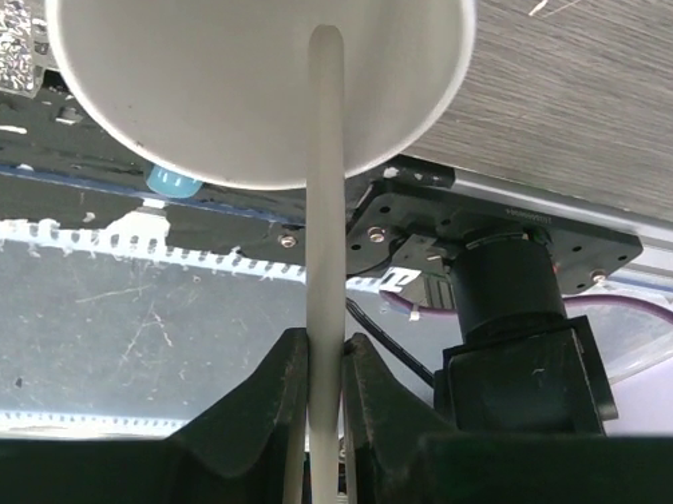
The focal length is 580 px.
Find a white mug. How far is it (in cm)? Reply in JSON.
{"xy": [185, 16], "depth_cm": 14.2}
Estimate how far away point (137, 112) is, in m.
0.13
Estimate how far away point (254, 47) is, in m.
0.15
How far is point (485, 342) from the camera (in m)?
0.31
